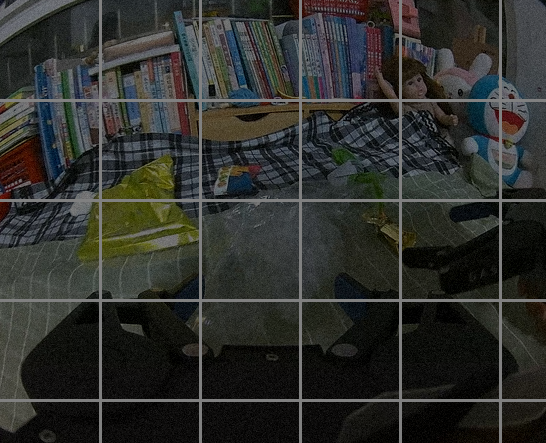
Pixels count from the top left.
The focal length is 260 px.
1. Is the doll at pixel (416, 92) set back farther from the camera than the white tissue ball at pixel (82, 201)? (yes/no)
Yes.
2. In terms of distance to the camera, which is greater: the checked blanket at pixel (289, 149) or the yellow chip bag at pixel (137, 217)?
The checked blanket.
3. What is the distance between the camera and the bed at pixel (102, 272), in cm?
About 21.5cm.
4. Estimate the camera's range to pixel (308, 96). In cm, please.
About 54.8cm.
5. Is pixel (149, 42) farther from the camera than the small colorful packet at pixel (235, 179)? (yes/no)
Yes.
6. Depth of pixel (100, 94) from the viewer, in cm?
About 41.5cm.
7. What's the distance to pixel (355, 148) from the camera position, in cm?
About 52.8cm.
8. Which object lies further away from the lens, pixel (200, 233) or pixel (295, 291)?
Pixel (200, 233).
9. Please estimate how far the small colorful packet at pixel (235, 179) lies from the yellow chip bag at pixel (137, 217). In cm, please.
About 14.5cm.
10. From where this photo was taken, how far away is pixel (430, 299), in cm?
About 8.1cm.
